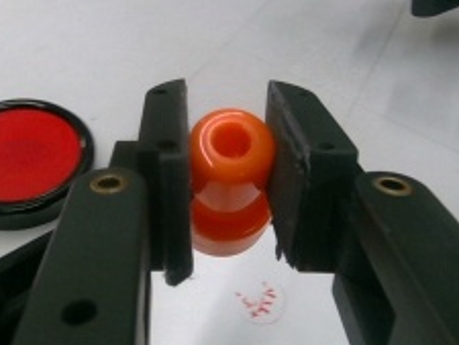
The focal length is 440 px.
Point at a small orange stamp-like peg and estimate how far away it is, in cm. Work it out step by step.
Location: (229, 135)
Endpoints: (232, 109), (232, 254)
Size in the image = 254 - 109 = 145 px
True size: about 3.6 cm
Depth = focal length * true size / size in the image = 440 * 3.6 / 145 = 10.9 cm
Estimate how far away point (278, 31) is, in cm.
31.6
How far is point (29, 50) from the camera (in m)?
0.265
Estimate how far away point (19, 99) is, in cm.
21.9
